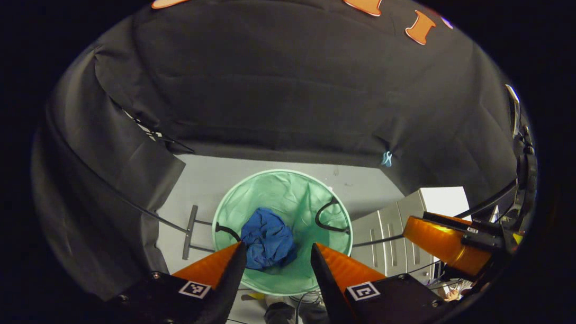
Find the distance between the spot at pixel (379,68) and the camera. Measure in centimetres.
It's roughly 45.8 cm from the lens.
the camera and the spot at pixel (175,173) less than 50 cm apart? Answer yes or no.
No.
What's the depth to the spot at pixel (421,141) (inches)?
Close to 27.8 in.
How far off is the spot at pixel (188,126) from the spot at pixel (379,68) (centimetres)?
approx 86.8 cm
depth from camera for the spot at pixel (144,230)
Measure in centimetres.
Estimated at 57.4 cm.
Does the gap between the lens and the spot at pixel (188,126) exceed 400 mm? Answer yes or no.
Yes.
